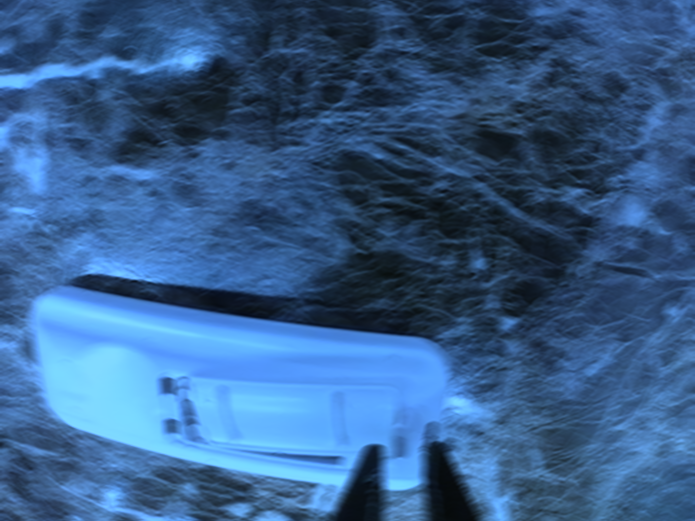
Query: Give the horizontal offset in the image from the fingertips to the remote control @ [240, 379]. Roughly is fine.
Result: Left by 42 mm.
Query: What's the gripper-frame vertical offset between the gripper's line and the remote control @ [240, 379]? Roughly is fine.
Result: Up by 8 mm.
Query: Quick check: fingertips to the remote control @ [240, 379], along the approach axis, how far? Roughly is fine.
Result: 18 mm.
